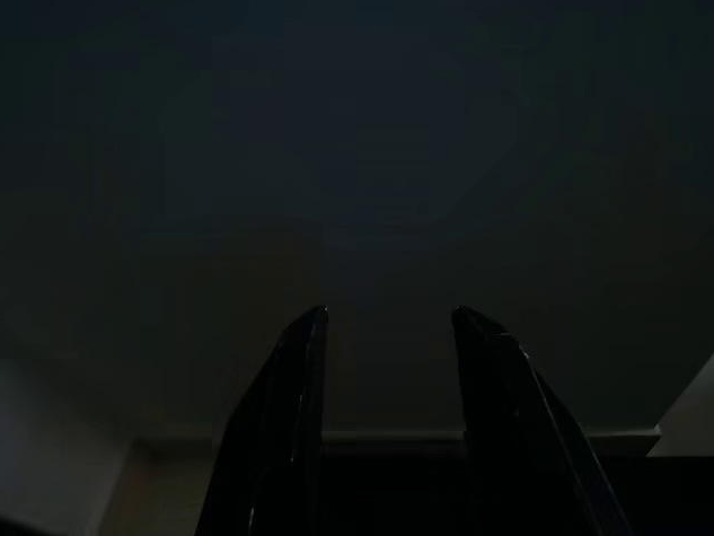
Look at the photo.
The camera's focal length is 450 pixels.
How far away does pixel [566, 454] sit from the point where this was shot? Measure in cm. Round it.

Approximately 7 cm

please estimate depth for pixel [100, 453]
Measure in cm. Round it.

Approximately 83 cm

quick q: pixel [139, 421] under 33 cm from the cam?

No

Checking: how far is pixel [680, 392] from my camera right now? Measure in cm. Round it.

Approximately 64 cm

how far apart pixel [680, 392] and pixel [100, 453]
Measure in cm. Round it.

Approximately 97 cm

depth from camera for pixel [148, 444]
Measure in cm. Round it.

Approximately 84 cm

